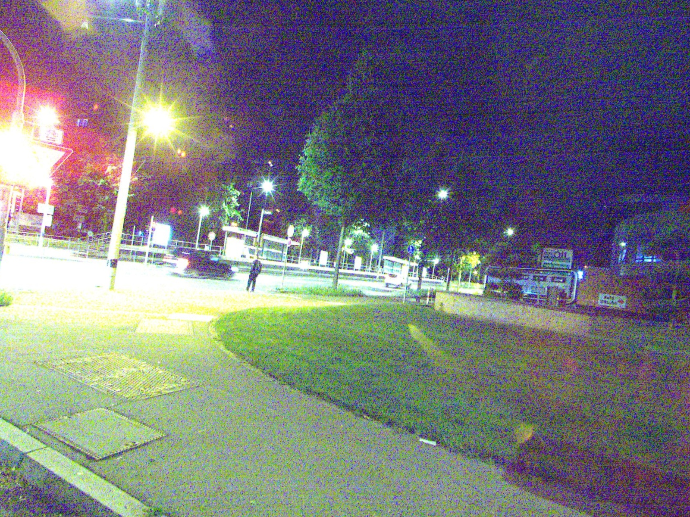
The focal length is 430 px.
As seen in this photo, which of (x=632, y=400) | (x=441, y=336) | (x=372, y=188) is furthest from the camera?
(x=372, y=188)

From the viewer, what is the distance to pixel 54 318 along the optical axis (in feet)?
24.1

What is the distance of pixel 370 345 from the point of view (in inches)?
249

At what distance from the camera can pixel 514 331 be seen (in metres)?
6.87

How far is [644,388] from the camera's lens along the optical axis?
5.17m

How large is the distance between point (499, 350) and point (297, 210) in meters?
67.6

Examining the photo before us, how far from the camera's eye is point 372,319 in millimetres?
7849

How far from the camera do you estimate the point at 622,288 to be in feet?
185

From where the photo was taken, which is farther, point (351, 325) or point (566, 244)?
point (566, 244)

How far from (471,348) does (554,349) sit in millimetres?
1214

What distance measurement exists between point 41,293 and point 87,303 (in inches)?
94.2

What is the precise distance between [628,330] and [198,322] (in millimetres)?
9816

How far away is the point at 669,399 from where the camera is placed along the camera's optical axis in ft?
16.4

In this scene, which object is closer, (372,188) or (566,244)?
(372,188)

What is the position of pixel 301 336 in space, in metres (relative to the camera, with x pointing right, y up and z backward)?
(-0.72, -1.23, -6.92)

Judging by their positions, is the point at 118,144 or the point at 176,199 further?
the point at 176,199

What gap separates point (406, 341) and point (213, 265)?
20.0 meters

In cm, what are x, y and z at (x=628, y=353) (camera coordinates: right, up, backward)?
(417, -135, -640)

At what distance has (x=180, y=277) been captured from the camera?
23.0 meters

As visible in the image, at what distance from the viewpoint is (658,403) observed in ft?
15.9

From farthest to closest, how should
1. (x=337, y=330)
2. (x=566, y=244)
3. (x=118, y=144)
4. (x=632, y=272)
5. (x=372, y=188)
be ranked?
1. (x=566, y=244)
2. (x=632, y=272)
3. (x=118, y=144)
4. (x=372, y=188)
5. (x=337, y=330)

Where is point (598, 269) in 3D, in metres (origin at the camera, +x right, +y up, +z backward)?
(33.59, -1.37, -57.92)

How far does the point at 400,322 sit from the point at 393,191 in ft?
57.4
